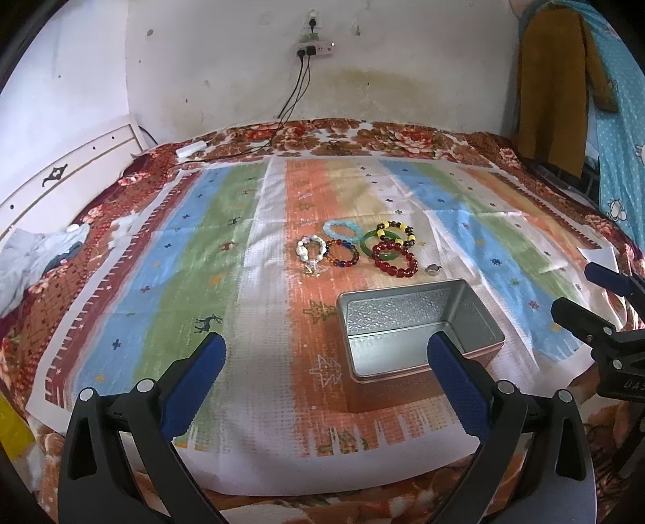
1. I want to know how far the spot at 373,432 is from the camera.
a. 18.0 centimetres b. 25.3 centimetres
a
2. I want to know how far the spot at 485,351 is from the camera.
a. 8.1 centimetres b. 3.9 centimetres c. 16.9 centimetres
c
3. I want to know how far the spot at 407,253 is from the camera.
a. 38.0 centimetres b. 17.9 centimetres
a
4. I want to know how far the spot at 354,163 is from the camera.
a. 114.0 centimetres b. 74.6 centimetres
b
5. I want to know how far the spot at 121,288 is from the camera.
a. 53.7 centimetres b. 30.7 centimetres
b
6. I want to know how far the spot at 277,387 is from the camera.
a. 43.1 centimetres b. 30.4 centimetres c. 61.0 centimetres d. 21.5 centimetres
d
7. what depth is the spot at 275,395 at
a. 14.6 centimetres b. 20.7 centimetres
b
